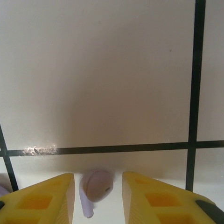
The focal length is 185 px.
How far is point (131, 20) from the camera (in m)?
0.076
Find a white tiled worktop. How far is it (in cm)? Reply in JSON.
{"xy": [94, 84], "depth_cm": 8.6}
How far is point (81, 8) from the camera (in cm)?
7.6
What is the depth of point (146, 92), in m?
0.085
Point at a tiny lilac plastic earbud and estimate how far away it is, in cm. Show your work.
Position in the image: (95, 188)
Edge pixels: (80, 182), (103, 198)
Apparent span = √((103 − 80)² + (198 − 182)²) = 28 px
True span ≈ 1.5 cm
Depth = focal length × true span ÷ apparent span = 185 × 1.5 ÷ 28 = 9.9 cm
